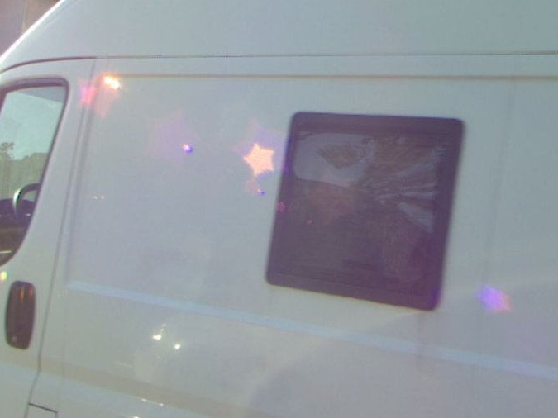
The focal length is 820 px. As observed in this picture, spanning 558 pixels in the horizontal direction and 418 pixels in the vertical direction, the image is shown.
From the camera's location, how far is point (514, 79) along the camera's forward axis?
2.03 metres

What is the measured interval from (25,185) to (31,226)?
136 millimetres

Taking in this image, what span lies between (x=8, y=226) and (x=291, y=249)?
117 cm

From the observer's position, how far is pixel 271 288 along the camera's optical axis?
2303mm

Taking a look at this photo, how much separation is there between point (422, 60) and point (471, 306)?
25.5 inches

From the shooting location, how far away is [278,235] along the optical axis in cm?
231

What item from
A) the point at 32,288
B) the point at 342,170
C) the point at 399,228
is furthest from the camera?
the point at 32,288

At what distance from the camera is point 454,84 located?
6.98 ft

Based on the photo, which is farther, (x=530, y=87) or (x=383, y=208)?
(x=383, y=208)

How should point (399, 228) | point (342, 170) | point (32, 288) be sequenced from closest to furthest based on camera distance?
point (399, 228) → point (342, 170) → point (32, 288)

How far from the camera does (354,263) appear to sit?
2194mm

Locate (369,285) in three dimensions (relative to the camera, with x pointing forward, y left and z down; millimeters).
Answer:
(2074, -236, 189)

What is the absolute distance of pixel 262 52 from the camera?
2.46 metres

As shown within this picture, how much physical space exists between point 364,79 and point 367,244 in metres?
0.45

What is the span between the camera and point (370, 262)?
2158mm

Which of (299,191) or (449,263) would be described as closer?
(449,263)

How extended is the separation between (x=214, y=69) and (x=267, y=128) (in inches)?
10.8

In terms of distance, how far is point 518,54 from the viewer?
2.02 m

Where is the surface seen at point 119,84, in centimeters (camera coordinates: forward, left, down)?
(278, 52, -39)

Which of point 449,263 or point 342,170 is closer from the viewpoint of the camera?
point 449,263

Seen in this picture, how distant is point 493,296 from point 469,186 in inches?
11.0

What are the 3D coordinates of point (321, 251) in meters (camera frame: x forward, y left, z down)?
(2.27, -0.12, 0.11)

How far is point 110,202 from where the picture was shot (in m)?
2.70
